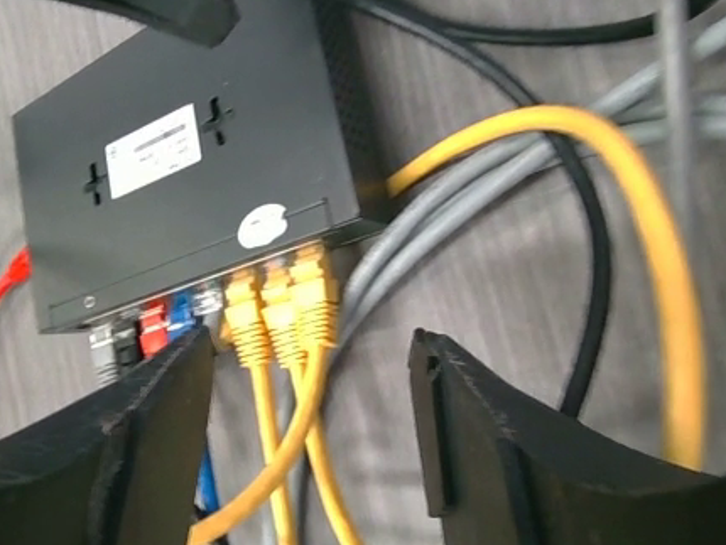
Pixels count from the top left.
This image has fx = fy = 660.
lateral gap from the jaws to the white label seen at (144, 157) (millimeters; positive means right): -64
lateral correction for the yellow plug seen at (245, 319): left
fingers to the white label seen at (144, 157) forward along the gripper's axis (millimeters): 105
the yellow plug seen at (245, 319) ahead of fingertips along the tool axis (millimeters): 48
